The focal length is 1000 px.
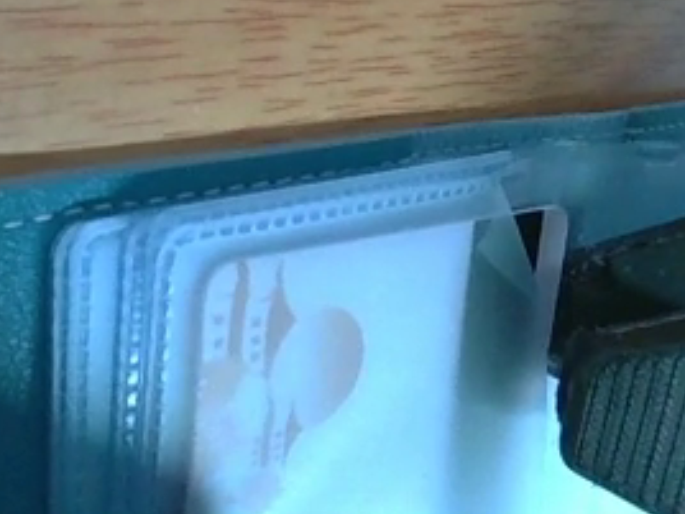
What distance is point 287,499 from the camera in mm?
102

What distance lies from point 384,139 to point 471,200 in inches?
0.45

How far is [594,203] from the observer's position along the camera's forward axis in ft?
0.429

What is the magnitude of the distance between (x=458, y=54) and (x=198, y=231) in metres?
0.044

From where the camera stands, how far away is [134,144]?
0.289 ft

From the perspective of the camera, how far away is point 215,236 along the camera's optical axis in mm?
89

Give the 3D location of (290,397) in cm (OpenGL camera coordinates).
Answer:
(-0.5, -1.4, -9.9)

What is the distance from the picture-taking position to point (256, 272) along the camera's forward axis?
0.093m

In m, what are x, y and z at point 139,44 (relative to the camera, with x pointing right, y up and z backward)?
(-0.018, 0.018, -0.085)

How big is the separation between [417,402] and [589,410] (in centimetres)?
1.8

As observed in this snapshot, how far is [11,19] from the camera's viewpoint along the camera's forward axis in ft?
0.248

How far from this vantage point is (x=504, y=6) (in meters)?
0.120

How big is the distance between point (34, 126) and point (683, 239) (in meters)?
0.081

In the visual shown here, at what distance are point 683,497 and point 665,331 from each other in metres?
0.018

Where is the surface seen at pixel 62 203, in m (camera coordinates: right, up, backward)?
(-0.024, 0.005, -0.082)

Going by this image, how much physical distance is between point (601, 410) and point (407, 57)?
4.3 cm

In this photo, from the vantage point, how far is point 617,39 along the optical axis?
14.0 cm

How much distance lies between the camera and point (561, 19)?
0.129 m
